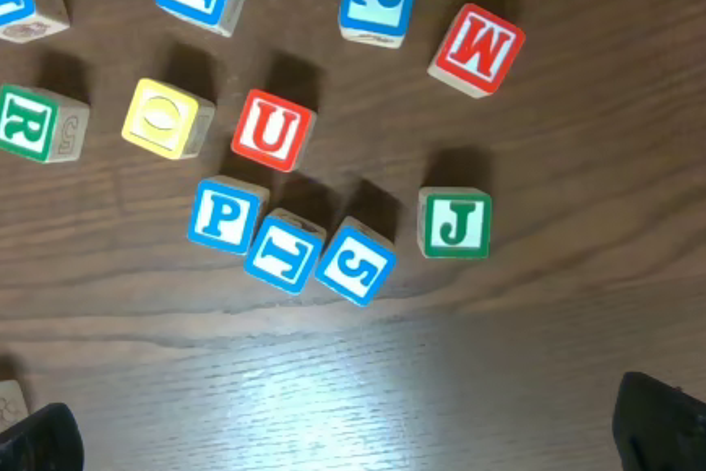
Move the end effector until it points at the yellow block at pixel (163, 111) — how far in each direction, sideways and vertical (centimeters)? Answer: Shift it 7.8 centimetres to the left and 2.4 centimetres up.
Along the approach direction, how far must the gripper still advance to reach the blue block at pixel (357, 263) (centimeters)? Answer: 15.1 centimetres in the pointing direction.
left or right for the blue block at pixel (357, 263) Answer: It's right for the blue block at pixel (357, 263).
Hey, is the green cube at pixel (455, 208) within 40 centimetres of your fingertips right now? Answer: Yes
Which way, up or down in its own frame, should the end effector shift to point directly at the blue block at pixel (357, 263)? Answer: In gripper coordinates, the vertical direction toward the blue block at pixel (357, 263) is down.
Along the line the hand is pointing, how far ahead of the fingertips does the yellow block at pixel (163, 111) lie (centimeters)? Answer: About 17.2 centimetres, forward only.
